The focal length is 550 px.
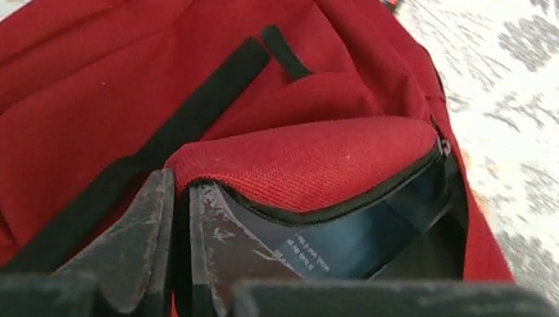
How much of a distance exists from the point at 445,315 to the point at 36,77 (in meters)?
0.352

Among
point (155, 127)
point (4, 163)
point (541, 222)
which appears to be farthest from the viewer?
point (541, 222)

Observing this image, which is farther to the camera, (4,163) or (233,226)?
(4,163)

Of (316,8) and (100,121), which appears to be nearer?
(100,121)

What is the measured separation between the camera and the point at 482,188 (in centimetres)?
47.7

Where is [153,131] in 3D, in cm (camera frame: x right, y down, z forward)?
(-8.2, -1.7, 34.9)

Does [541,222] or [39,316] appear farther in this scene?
[541,222]

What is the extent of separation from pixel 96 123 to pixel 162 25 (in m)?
0.088

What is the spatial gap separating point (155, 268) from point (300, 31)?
32.5cm

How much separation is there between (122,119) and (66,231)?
82mm

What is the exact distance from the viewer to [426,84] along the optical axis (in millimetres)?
392

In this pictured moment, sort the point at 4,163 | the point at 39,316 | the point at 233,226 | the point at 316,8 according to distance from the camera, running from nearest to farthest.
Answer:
the point at 39,316 < the point at 233,226 < the point at 4,163 < the point at 316,8

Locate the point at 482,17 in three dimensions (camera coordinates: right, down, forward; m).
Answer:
(0.179, -0.127, 0.516)

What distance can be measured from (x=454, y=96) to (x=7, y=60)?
1.169 feet

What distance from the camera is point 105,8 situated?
0.356 m

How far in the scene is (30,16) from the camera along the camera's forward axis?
33.5 cm

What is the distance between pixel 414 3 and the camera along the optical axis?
0.497 m

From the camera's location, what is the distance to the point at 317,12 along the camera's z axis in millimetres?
392

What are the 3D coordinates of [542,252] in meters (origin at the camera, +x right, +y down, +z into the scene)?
(0.206, 0.073, 0.481)

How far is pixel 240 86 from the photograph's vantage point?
36.5 cm

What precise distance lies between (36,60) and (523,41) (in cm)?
42.0

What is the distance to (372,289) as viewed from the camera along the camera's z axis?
0.117 ft

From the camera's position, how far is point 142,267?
0.082 meters
